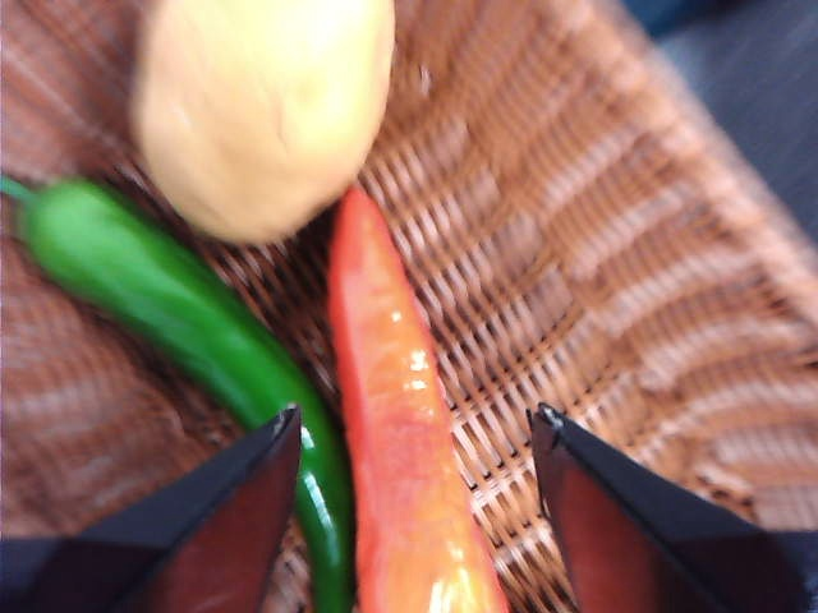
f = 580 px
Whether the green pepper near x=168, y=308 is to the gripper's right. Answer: No.
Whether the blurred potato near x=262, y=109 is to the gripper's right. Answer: No.
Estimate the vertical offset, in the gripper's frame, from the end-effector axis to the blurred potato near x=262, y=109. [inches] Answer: 2.6 in up.
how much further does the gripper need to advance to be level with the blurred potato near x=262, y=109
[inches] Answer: Approximately 1.6 in.
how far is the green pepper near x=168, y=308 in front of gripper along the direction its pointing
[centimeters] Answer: Approximately 3.8 cm.
